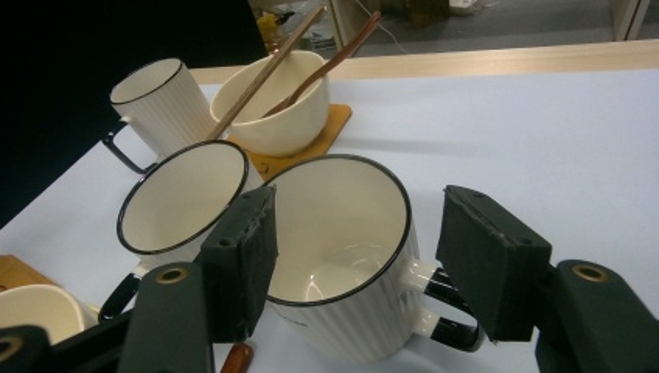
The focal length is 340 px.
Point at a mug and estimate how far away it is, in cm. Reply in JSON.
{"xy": [328, 201], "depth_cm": 21.1}
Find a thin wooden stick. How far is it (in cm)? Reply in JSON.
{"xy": [226, 122], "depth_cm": 29.2}
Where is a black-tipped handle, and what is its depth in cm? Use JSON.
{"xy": [122, 296], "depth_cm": 18.1}
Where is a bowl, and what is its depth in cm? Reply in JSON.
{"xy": [275, 135], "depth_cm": 30.0}
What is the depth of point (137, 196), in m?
0.220
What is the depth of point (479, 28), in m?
1.691
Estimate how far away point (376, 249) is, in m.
0.232
